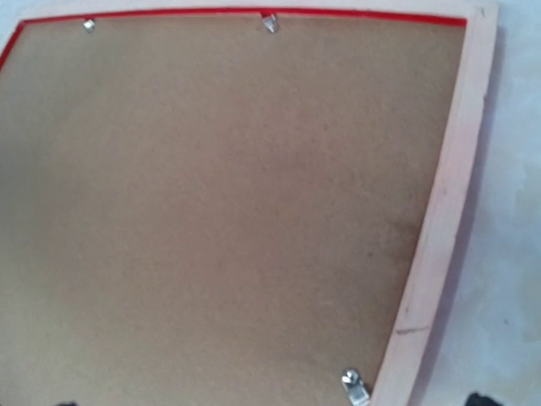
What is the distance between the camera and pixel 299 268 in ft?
0.671

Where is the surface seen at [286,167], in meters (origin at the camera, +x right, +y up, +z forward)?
(0.011, 0.019, 0.225)

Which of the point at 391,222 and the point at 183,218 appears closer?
the point at 391,222

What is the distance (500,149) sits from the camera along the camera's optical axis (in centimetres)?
19.5

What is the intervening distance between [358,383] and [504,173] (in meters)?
0.119

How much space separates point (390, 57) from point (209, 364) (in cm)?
18.7

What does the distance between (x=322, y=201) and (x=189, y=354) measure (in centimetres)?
10.3

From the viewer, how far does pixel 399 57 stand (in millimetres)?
222

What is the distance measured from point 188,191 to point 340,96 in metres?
0.100

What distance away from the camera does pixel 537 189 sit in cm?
18.3

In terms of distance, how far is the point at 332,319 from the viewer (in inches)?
7.52

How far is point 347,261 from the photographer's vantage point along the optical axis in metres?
0.197

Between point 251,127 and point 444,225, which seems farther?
point 251,127

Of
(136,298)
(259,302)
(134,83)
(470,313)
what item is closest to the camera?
(470,313)

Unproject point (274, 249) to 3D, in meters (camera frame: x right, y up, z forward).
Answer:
(0.004, -0.023, 0.213)

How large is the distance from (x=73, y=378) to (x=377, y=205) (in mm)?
203

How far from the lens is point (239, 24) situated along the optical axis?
0.897ft

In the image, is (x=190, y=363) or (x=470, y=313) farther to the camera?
(x=190, y=363)

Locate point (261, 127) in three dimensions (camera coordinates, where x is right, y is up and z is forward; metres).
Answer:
(-0.003, 0.042, 0.239)

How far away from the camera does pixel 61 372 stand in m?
0.243

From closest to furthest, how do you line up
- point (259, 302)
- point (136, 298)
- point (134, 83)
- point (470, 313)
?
1. point (470, 313)
2. point (259, 302)
3. point (136, 298)
4. point (134, 83)

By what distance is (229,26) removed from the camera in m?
0.277

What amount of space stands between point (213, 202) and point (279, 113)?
2.41 inches
